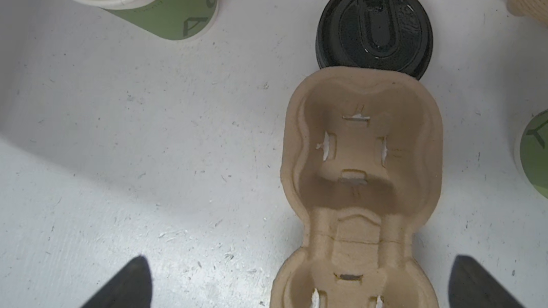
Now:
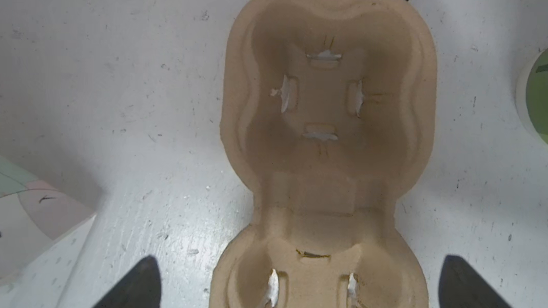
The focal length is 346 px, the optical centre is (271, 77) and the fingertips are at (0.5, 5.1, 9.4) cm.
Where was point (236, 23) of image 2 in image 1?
[293, 97]
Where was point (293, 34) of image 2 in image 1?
[333, 103]
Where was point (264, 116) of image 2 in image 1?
[311, 164]
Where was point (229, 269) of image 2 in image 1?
[285, 281]
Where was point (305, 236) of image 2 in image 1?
[342, 260]
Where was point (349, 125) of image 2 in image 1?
[376, 173]
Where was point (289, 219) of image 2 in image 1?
[330, 245]
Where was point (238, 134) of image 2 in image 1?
[293, 178]
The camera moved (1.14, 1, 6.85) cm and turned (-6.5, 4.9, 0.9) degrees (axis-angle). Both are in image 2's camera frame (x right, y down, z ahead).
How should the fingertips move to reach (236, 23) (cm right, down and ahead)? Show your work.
In image 1: (293, 97)
Lens distortion: small, but non-square pixels can throw off triangulation
Estimated depth ~ 16.6 cm
Right of the camera ~ -1.7 cm
Down from the camera ~ -2.4 cm
From the fingertips = (right, down, depth) - fingertips = (-1.7, -2.4, 16.6) - (0.5, 5.1, 9.4) = (-2.2, -7.5, 7.2) cm
Between the fingers? no
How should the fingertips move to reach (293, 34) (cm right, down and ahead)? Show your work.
In image 1: (333, 103)
Lens distortion: small, but non-square pixels can throw off triangulation
Estimated depth ~ 18.6 cm
Right of the camera ~ 1.2 cm
Down from the camera ~ -2.1 cm
From the fingertips = (right, down, depth) - fingertips = (1.2, -2.1, 18.6) - (0.5, 5.1, 9.4) = (0.7, -7.2, 9.2) cm
Between the fingers? no
